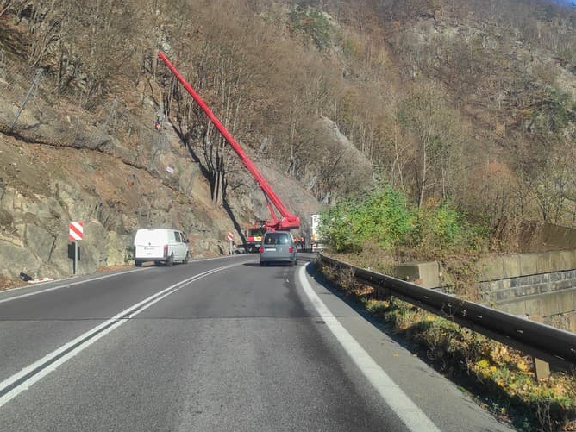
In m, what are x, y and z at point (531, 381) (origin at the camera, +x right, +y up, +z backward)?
(2.43, -1.65, -5.31)

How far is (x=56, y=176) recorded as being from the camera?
895 inches

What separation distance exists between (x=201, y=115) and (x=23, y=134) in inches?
969

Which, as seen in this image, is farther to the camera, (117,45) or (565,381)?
(117,45)

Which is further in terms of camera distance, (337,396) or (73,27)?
(73,27)

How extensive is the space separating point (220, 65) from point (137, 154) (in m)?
12.8

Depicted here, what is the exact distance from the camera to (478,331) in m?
6.04

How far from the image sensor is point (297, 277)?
18411 millimetres

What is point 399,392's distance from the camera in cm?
516

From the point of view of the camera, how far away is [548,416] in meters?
4.30

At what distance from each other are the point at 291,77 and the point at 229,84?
12140mm

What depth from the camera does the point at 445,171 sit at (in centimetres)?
3762

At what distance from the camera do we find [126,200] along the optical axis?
2942cm

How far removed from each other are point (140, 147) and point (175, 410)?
116 feet

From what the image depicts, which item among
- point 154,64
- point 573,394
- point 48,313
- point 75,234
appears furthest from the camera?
point 154,64

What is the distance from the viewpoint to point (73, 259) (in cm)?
2074

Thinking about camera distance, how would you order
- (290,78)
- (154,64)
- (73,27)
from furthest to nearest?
(290,78), (154,64), (73,27)

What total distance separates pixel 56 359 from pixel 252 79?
1636 inches

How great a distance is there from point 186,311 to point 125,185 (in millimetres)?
21698

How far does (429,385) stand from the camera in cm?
546

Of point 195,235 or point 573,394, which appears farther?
point 195,235

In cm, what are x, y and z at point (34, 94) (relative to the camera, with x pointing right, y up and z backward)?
(-1225, 591, -2591)

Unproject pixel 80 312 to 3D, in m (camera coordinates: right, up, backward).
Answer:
(-3.89, -1.80, -10.20)
